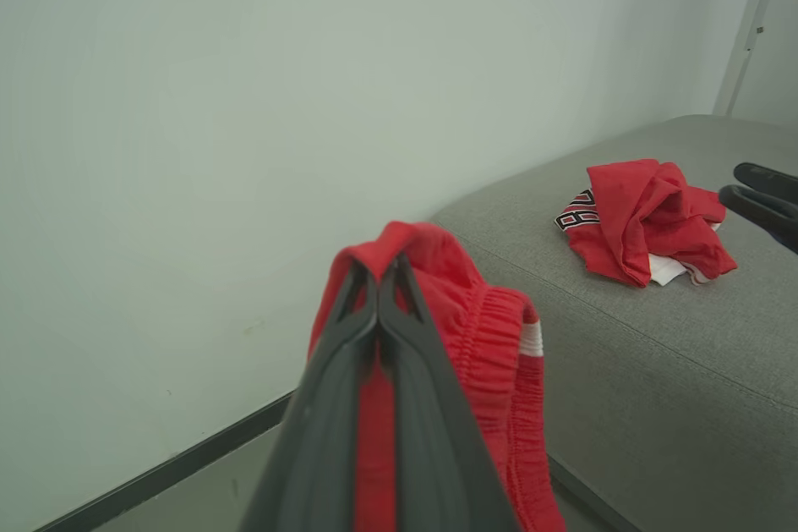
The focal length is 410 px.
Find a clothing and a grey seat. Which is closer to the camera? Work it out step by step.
Clothing: pixel (640, 216), depth: about 42.6 cm
Grey seat: pixel (718, 381), depth: about 36.8 cm
Compare the depths: 36.8 < 42.6
Closer: grey seat
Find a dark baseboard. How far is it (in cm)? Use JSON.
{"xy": [185, 463], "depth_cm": 60.0}
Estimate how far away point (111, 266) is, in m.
0.438
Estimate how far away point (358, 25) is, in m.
0.502
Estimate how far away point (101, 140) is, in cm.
38.9
